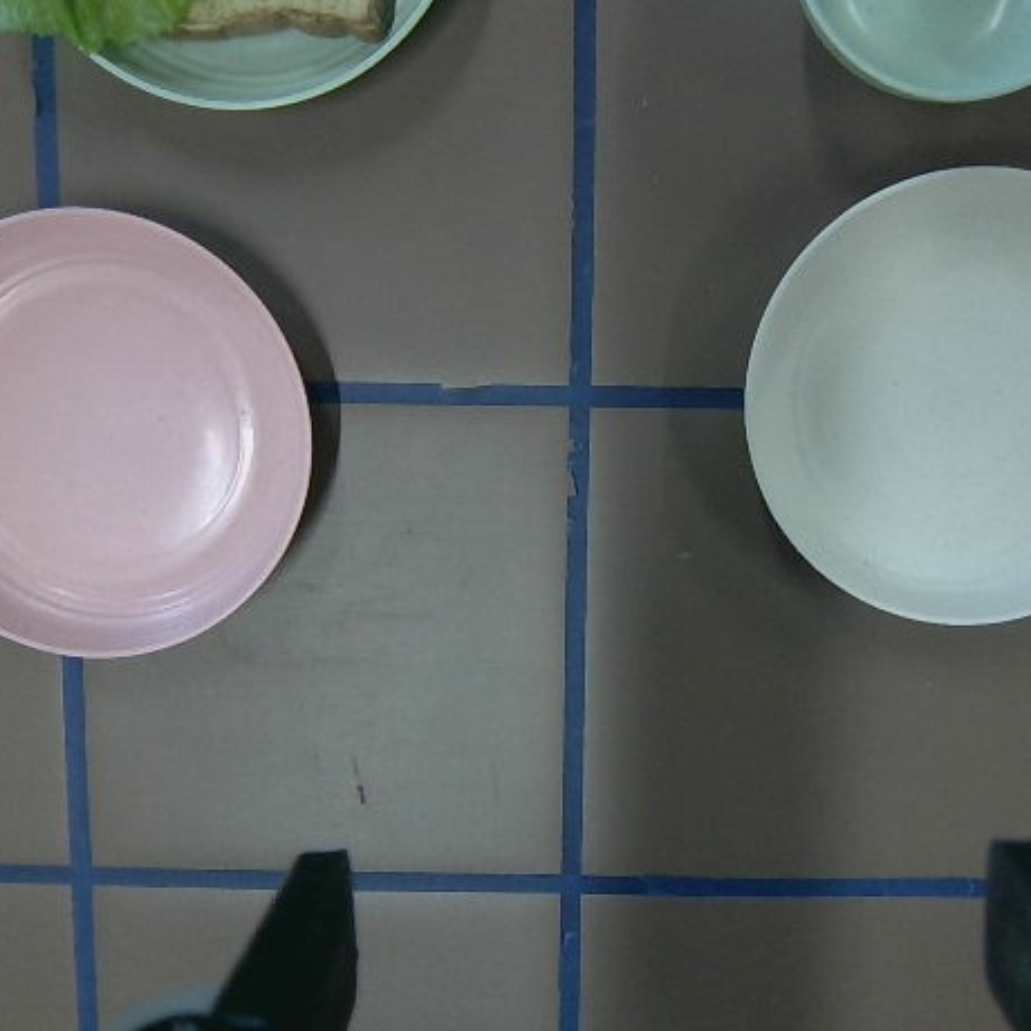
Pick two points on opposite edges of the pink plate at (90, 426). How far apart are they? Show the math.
Real size ≈ 20.2 cm
Edge pixels: (88, 209), (88, 655)
Size in pixels = 655 - 209 = 446 px
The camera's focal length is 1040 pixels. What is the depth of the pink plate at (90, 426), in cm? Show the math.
Distance from the camera = focal length · real size / size in pixels = 1040 · 20.2 / 446 = 47.1 cm
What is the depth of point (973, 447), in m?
0.477
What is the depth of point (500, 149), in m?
0.470
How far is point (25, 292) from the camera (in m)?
0.473
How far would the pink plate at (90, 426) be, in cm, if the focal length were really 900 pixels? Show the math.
Distance from the camera = focal length · real size / size in pixels = 900 · 20.2 / 446 = 40.8 cm
